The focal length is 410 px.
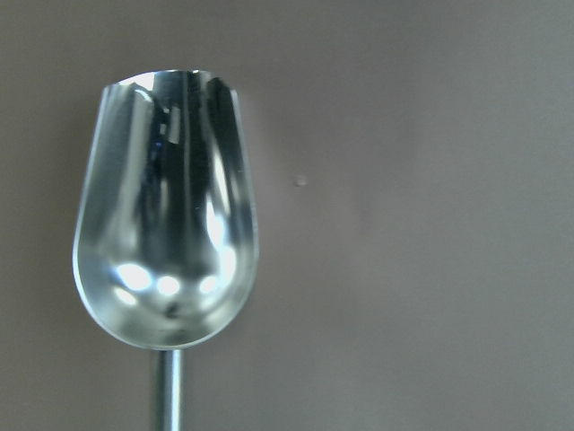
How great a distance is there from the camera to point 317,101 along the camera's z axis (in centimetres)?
24.2

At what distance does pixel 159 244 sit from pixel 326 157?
11.3 cm

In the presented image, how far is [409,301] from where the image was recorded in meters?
0.263

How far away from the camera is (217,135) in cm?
24.4

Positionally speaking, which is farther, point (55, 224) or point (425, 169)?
point (55, 224)

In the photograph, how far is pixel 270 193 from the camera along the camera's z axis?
0.833ft

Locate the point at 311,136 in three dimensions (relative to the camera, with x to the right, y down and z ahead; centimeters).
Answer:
(1.4, -4.6, 24.6)

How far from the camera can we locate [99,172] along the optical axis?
0.248 meters

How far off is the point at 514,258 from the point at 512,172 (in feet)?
0.172

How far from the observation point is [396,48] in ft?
0.766

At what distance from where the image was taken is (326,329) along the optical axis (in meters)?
0.270

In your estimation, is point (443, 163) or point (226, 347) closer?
point (443, 163)

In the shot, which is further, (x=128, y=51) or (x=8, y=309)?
(x=8, y=309)

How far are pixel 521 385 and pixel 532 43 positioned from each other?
0.211 m

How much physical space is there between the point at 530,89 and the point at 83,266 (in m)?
0.283

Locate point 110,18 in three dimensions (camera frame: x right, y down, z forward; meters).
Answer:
(-0.103, -0.113, 0.239)

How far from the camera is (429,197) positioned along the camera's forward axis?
249 mm

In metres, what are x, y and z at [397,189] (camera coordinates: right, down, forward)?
(0.066, -0.015, 0.249)

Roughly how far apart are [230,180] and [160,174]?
0.135 ft

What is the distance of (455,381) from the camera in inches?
10.70

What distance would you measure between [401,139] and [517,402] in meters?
0.190
